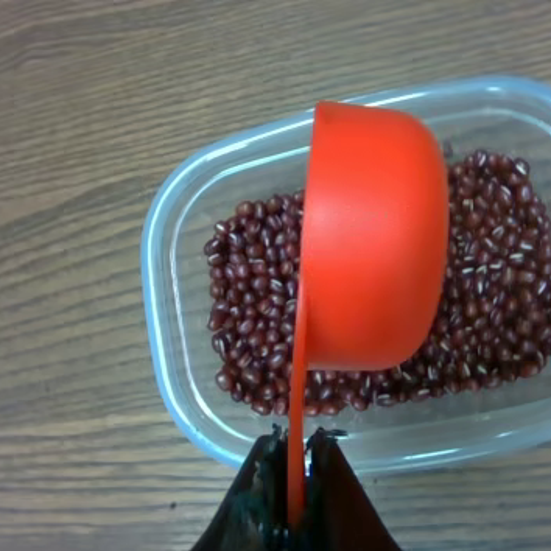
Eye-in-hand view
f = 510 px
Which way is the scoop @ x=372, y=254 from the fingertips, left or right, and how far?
Should be 1.4 cm to the right.
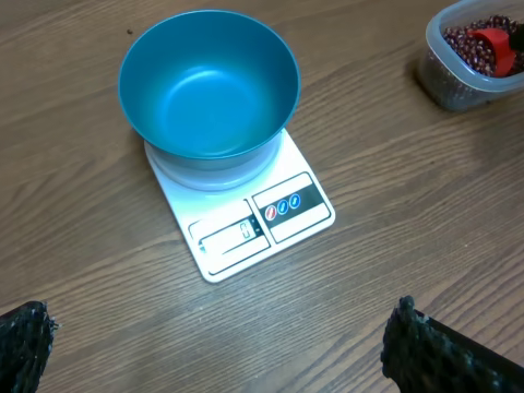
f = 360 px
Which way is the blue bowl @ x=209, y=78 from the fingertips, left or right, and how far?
Should be 1.7 cm to the left.
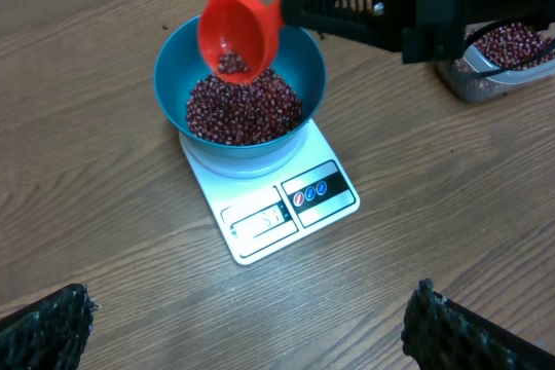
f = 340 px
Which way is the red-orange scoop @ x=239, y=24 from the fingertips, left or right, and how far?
Should be 1.0 cm to the left.
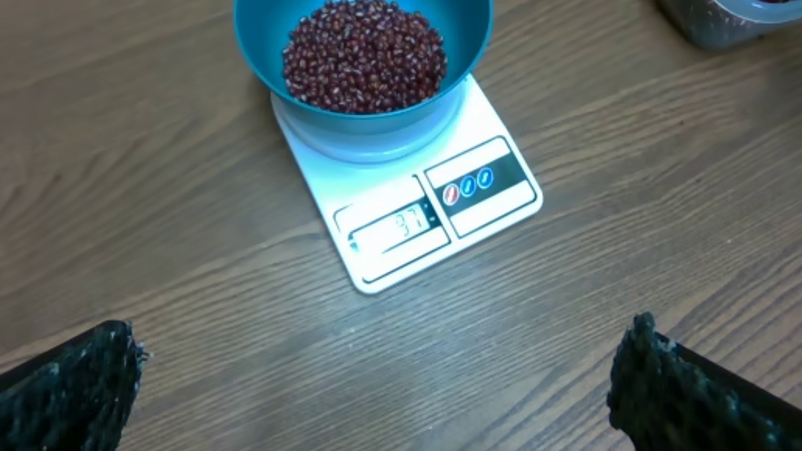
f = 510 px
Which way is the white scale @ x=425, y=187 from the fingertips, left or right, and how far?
Should be 3.0 cm to the right.
